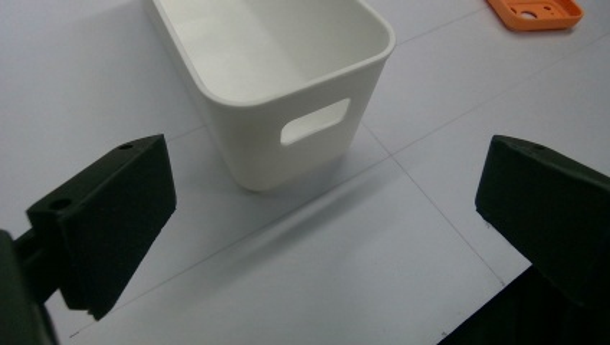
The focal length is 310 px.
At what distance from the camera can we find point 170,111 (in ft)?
0.786

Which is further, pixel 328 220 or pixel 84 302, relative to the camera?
pixel 328 220

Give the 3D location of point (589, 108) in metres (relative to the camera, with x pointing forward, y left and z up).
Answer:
(0.262, -0.240, 0.054)

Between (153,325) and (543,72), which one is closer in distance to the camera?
(153,325)

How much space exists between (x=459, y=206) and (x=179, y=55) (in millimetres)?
193

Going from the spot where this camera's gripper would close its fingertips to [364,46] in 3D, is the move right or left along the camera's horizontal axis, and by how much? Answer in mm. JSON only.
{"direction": "right", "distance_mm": 29}

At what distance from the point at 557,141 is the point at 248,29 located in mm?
277

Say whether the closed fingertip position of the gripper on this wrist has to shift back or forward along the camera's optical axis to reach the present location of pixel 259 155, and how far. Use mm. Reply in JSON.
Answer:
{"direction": "forward", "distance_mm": 56}

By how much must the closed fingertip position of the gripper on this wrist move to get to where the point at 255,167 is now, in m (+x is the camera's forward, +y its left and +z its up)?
(0.067, 0.032, -0.002)

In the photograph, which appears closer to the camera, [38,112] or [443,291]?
[443,291]

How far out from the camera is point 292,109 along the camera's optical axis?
0.460ft

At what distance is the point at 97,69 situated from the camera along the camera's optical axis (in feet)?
0.845

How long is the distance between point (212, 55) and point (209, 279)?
0.619 feet

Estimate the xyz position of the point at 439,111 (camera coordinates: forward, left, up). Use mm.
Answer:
(252, -109, 50)

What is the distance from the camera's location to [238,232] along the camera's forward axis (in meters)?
0.195

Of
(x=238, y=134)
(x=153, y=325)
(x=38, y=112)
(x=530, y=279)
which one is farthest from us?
(x=38, y=112)

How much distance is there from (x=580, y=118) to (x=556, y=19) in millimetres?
115

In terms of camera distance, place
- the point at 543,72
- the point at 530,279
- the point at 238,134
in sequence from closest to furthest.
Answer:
the point at 238,134
the point at 530,279
the point at 543,72

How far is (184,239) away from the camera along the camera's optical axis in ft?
0.627

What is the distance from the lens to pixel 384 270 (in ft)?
0.615

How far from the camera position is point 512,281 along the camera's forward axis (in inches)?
7.43

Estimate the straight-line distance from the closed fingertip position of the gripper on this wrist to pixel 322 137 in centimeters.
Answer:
7.5

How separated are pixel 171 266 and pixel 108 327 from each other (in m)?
0.042

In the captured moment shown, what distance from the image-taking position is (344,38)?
18.8 cm

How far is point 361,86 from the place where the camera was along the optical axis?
15.6 centimetres

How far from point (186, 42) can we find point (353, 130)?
0.182 metres

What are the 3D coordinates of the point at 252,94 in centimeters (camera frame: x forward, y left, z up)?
(25.1, 4.2, 6.3)
